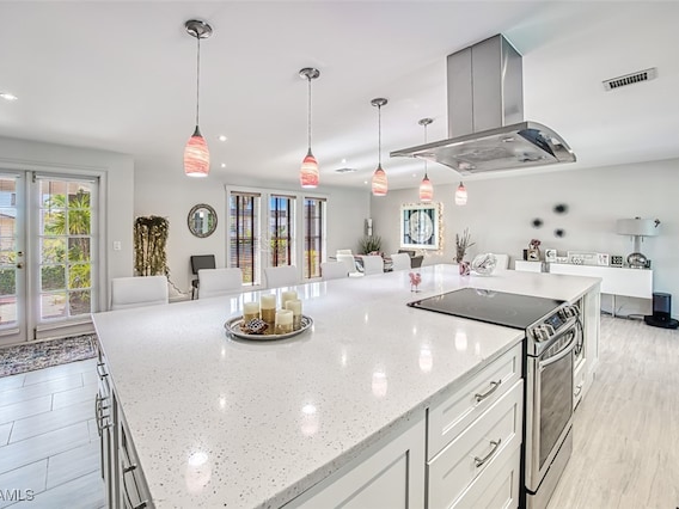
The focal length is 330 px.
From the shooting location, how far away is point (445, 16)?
174 centimetres

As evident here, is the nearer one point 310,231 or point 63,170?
point 63,170

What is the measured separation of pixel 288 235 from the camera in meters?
7.54

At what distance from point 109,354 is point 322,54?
79.3 inches

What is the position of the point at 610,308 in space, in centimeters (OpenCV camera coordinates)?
(458, 92, 571)

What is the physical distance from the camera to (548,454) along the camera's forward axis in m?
1.71

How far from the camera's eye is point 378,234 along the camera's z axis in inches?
359

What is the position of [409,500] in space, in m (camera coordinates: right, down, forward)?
(0.19, 0.67, 0.92)

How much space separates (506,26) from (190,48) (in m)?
1.84

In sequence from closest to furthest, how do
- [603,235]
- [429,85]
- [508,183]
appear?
[429,85]
[603,235]
[508,183]

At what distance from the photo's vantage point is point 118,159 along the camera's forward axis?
14.8ft

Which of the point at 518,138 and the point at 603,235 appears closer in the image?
the point at 518,138

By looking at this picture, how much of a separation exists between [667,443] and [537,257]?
433cm

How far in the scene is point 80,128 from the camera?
3433 mm

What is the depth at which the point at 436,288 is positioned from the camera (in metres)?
2.63

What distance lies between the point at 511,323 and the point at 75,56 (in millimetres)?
3006

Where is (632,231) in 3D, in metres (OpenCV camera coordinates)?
(4.35, -0.35, 5.02)

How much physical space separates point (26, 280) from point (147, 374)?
4.34 m

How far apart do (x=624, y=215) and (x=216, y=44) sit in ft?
21.0

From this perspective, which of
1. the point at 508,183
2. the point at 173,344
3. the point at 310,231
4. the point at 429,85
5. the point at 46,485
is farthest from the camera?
the point at 310,231

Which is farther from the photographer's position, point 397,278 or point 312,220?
point 312,220

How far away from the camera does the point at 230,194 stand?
6.62m

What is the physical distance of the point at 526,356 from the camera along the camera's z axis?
1543 millimetres
